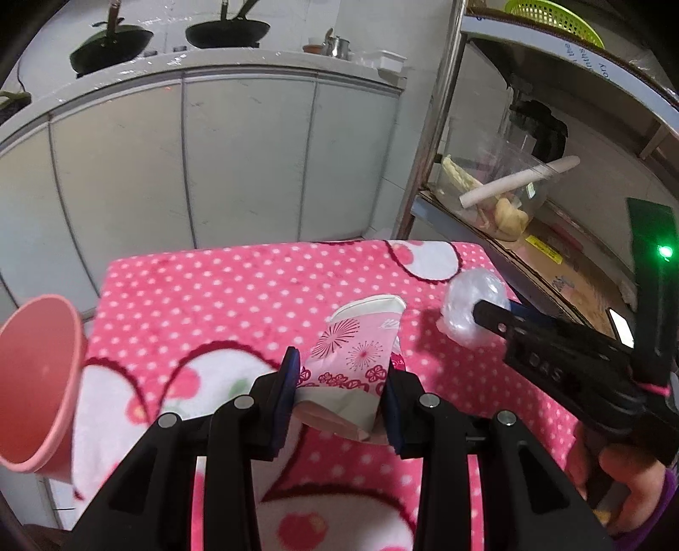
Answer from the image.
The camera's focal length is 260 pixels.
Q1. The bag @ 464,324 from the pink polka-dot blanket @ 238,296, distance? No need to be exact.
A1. ~20 cm

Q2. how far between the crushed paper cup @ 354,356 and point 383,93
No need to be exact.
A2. ~99 cm

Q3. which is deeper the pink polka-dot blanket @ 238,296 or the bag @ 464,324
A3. the pink polka-dot blanket

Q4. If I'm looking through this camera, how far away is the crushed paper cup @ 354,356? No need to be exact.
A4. ~11 cm

